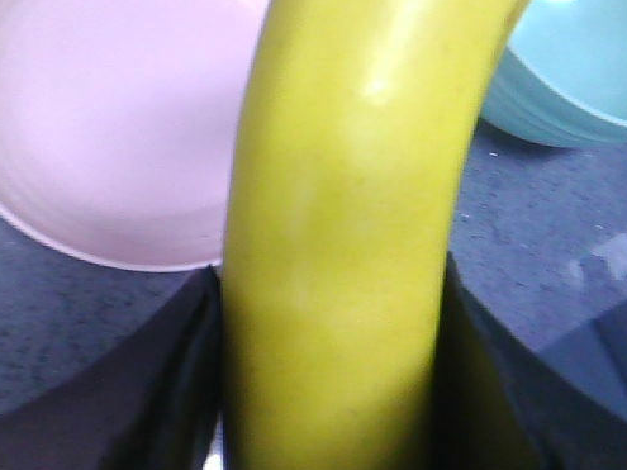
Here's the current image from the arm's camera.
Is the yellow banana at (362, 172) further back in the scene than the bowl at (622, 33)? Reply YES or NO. NO
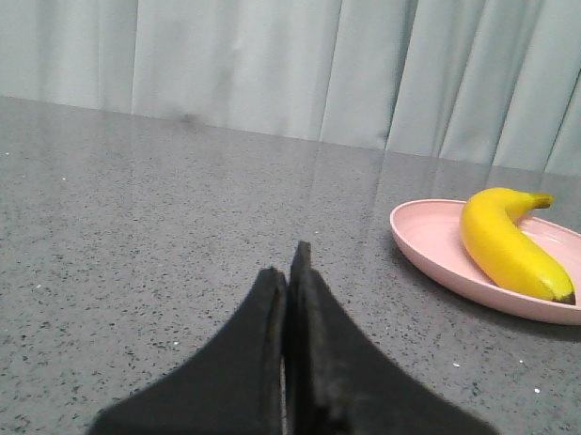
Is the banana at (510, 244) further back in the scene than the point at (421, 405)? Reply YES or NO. YES
